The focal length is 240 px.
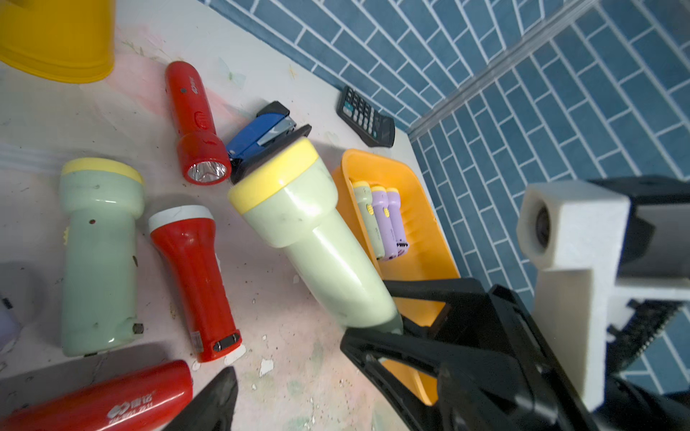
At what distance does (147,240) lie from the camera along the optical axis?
0.210 m

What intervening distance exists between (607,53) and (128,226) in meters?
0.864

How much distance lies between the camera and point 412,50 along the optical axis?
55.0 centimetres

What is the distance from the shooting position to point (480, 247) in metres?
0.690

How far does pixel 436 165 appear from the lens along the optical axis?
0.778 metres

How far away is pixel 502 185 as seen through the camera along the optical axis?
0.648m

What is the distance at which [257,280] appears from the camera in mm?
265

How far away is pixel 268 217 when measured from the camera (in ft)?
0.357

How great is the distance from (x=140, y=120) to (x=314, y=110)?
0.297m

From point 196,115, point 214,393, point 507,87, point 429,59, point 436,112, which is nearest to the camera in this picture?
point 214,393

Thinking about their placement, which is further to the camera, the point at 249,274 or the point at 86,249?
the point at 249,274

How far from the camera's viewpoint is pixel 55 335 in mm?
158

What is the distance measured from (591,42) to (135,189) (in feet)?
2.814

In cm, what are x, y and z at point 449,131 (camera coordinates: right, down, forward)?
(34.8, -28.6, 74.8)

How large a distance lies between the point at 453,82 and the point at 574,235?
28.86 inches

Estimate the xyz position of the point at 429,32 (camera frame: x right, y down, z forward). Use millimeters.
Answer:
(199, -400, 522)

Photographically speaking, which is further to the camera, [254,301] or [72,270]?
[254,301]

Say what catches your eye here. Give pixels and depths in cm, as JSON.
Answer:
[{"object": "red flashlight", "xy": [194, 283], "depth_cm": 19.2}]
